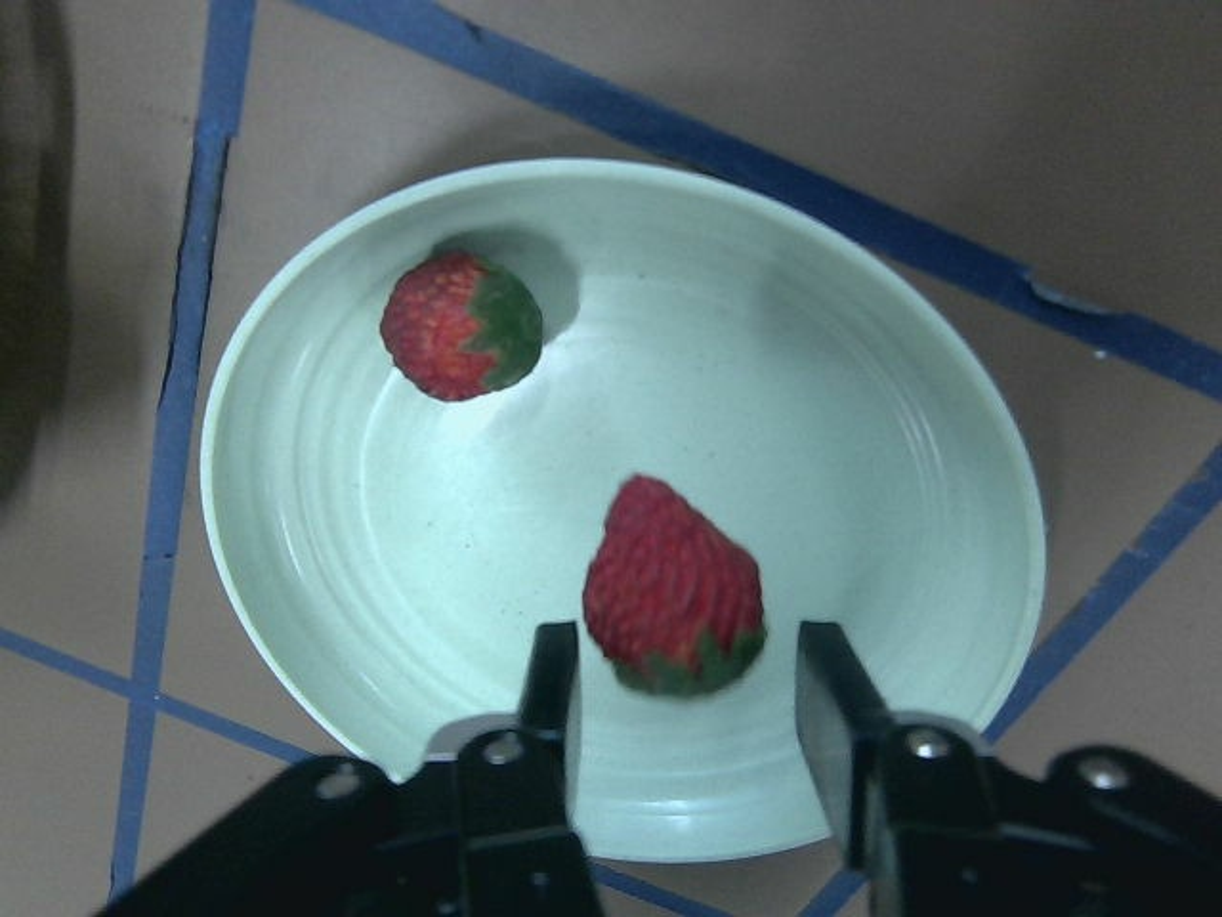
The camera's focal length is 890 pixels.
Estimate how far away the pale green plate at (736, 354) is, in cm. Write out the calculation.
Physical size ≈ 18.8 cm
Opposite edges: (228, 349), (1022, 659)
Apparent size = √((1022 − 228)² + (659 − 349)²) = 852 px
Depth = focal length × physical size / apparent size = 890 × 18.8 / 852 = 19.6 cm
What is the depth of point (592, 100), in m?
0.181
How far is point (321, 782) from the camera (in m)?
0.103
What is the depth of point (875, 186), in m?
0.181
